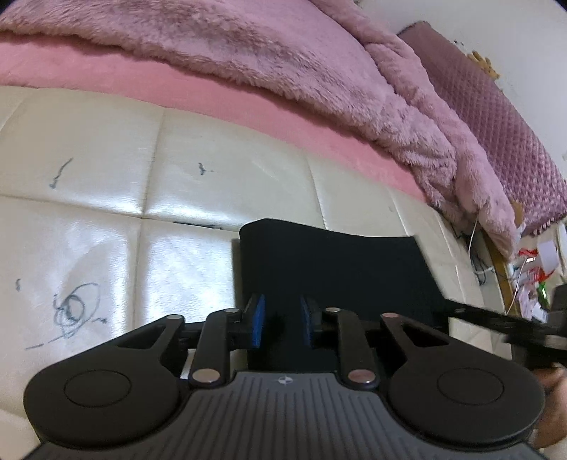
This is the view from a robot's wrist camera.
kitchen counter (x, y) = Can't see any kitchen counter
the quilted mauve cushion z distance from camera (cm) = 105.1
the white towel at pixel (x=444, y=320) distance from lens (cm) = Not visible
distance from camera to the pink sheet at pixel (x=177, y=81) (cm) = 27.8
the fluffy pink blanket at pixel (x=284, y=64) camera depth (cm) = 32.5
